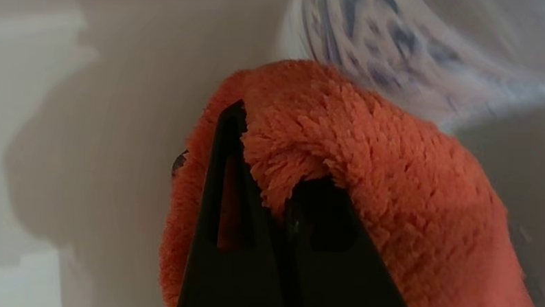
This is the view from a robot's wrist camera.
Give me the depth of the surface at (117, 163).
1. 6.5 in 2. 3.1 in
1

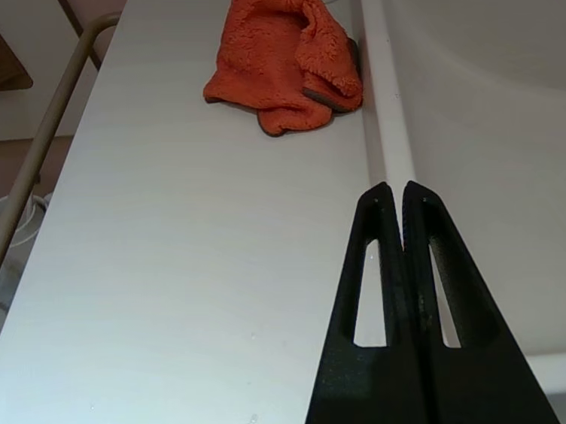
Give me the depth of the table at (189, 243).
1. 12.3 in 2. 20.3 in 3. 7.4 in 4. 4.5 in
1

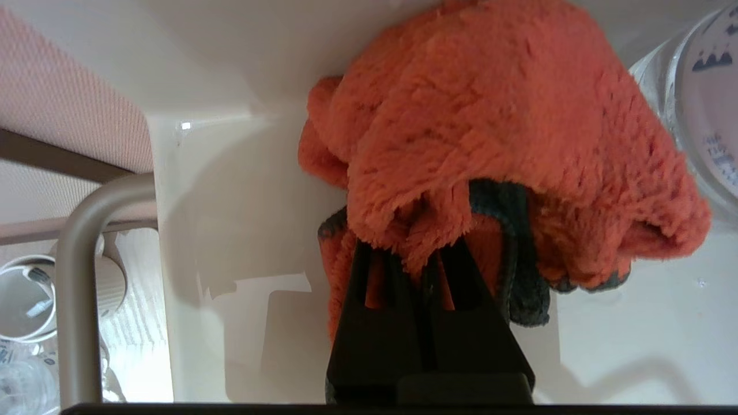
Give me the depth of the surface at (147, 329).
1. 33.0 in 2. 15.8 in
2

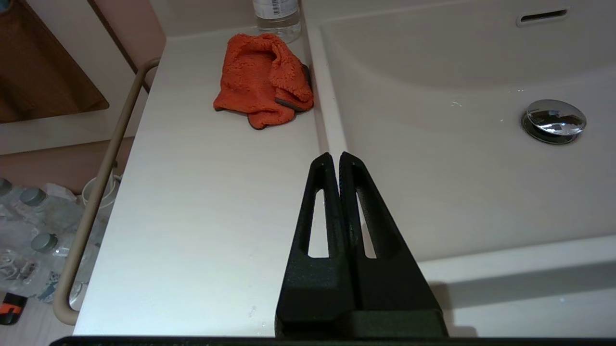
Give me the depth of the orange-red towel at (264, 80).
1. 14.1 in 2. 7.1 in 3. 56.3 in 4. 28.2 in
1

